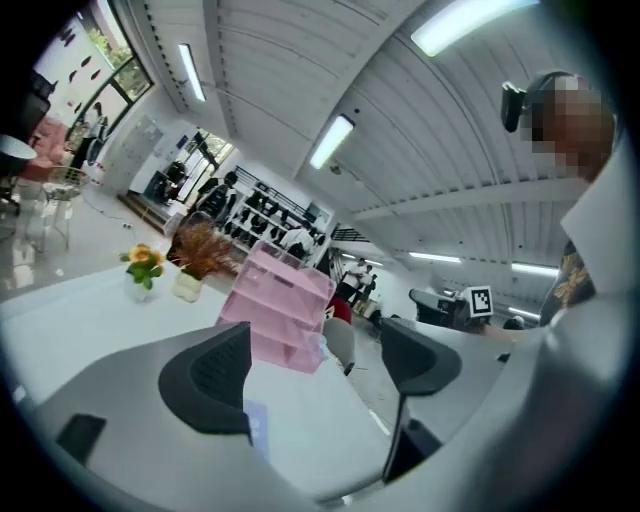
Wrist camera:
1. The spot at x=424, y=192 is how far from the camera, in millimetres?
1959 millimetres
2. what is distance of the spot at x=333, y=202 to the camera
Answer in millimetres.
3897 millimetres
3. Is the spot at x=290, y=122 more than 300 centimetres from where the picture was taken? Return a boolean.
false
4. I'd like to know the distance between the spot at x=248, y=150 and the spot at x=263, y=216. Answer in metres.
1.883 metres
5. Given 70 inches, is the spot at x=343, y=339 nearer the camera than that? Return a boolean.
true
